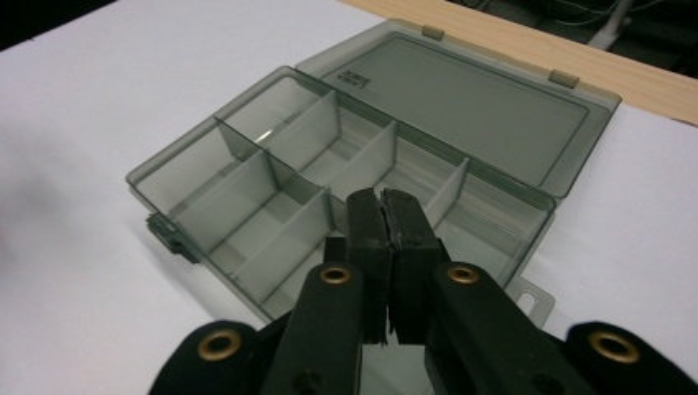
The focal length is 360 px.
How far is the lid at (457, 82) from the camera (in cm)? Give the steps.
Real span ≈ 20.3 cm
Opposite edges: (361, 34), (591, 149)
Span in the image = √((591 − 361)² + (149 − 34)²) = 257 px
Depth = focal length × real span / span in the image = 360 × 20.3 / 257 = 28.4 cm
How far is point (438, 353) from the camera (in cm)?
7.0
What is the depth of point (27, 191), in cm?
25.7
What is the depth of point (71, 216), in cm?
24.2
